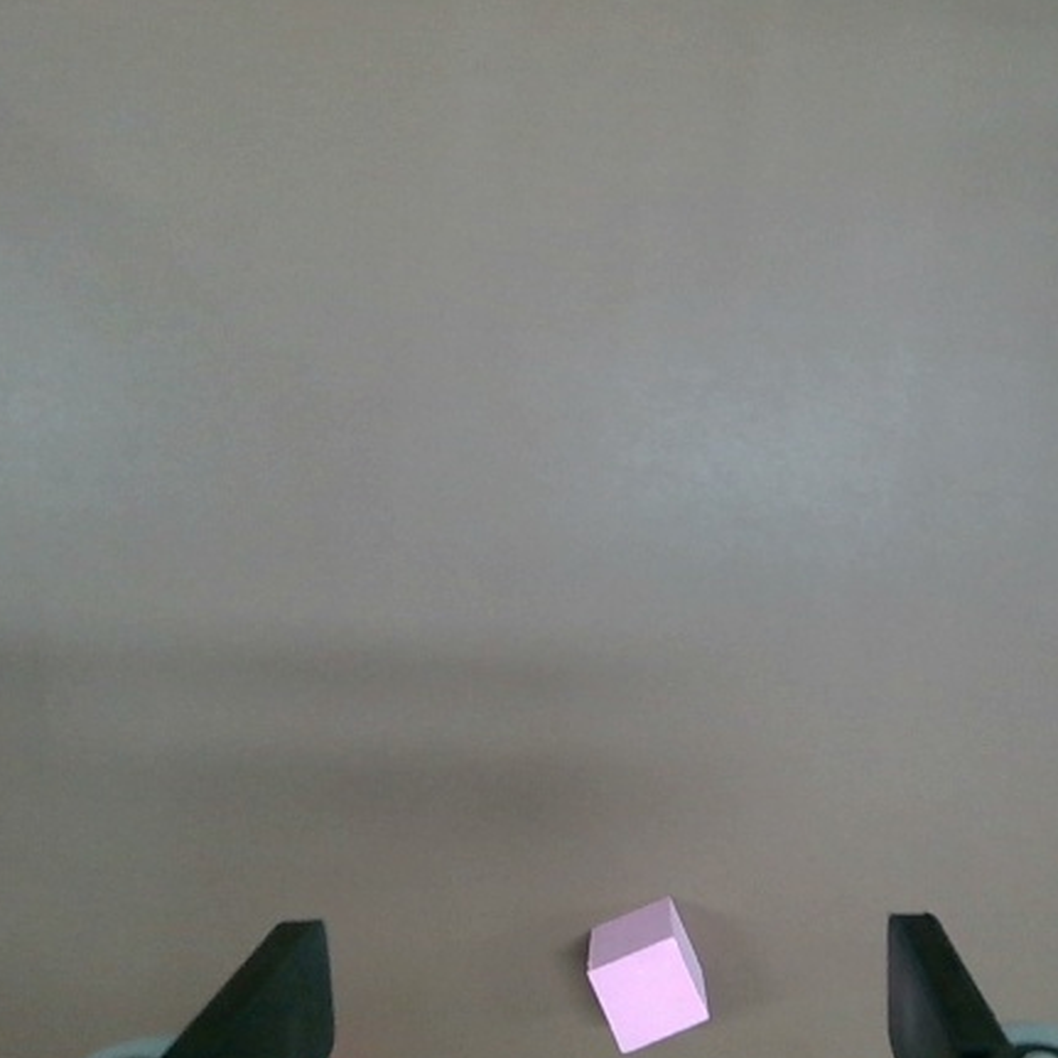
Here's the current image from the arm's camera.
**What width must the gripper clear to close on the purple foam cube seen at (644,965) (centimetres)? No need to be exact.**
7

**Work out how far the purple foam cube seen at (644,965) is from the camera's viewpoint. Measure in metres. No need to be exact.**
0.59

